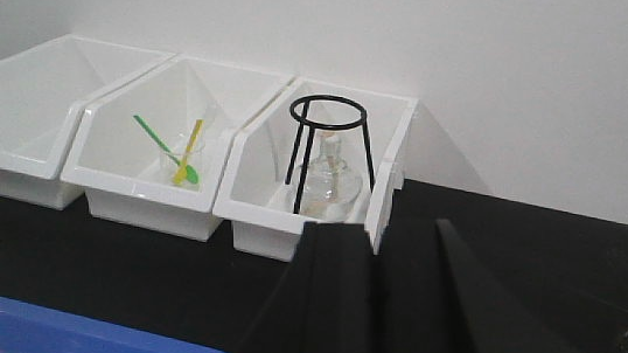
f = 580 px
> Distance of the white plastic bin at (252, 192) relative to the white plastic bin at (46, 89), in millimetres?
335
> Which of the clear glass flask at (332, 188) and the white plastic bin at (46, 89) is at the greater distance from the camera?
white plastic bin
